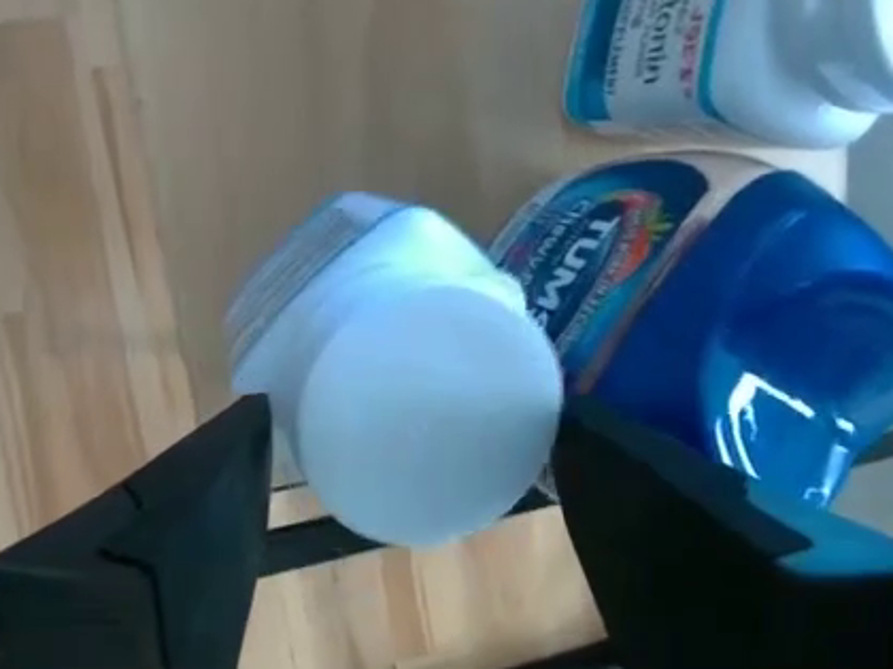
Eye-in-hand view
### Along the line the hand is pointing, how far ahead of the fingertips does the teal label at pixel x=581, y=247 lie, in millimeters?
37 millimeters from the fingertips.

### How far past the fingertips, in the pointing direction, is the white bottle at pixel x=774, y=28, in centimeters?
Close to 2.5 centimeters.

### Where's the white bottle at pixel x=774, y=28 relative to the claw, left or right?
My answer: right.

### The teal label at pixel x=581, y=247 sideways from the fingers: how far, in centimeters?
It comes to 3.5 centimeters right.

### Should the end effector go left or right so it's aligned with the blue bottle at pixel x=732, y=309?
Looks like right.

